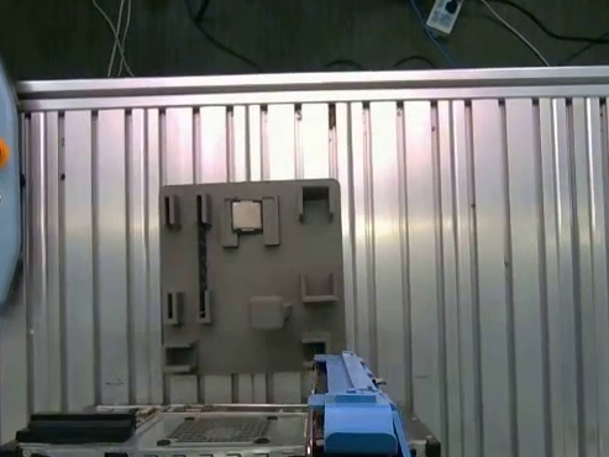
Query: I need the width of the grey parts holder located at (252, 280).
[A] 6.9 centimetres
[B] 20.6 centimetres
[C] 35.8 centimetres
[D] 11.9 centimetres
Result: [B]
